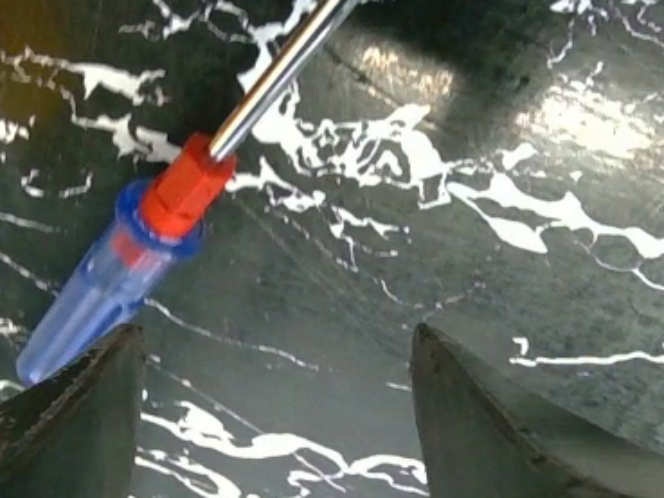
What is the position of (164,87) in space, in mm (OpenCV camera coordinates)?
(-40, -38, 165)

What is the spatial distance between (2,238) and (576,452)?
0.593 ft

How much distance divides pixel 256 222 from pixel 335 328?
43 mm

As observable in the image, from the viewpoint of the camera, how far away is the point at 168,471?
28.3cm

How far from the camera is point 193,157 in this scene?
6.21 inches

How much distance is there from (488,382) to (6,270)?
168mm

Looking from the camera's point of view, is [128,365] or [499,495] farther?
[128,365]

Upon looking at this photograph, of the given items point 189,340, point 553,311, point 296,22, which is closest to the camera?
point 296,22

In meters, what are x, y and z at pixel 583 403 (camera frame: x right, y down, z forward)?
(0.075, 0.046, 0.213)

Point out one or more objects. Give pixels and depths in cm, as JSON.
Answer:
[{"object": "screwdriver", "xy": [179, 187], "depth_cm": 16.2}]

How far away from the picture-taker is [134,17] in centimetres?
15.5

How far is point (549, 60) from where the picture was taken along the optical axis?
0.482ft

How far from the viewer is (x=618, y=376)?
20.3 centimetres

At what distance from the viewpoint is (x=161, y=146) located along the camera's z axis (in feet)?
0.58

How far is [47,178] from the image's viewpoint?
0.624ft

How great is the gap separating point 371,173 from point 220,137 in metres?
0.04

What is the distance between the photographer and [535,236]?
0.18m

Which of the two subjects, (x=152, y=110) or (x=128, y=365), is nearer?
(x=128, y=365)
